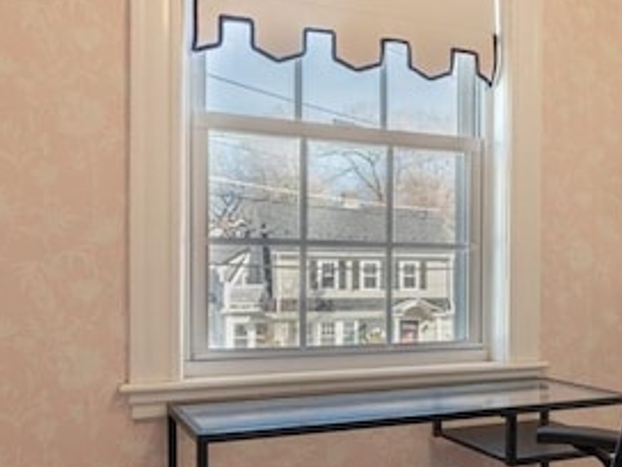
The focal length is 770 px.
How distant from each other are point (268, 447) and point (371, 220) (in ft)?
2.26

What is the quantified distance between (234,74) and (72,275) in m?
0.67

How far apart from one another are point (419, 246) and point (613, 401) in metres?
0.71

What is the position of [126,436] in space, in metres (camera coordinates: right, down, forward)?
(-0.43, 0.48, 1.86)

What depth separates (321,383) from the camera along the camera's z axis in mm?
2016

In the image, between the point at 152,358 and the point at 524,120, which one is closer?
the point at 152,358

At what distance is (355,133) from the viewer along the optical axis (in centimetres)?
219

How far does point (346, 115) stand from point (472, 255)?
0.56 metres

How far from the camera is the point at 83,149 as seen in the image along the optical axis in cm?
187

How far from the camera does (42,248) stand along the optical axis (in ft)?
5.98

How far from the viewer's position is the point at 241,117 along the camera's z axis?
2086 mm

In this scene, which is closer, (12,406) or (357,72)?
(12,406)

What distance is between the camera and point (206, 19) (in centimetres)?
199

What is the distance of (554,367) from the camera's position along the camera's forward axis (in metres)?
2.28

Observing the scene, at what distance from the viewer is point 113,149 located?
1888 mm

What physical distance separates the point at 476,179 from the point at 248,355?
33.8 inches

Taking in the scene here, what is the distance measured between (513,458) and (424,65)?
1093 millimetres

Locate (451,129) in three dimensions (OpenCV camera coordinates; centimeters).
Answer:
(42, -31, 230)

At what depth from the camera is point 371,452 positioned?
2.07 m

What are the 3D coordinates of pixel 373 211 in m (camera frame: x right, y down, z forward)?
(0.19, -0.06, 2.21)
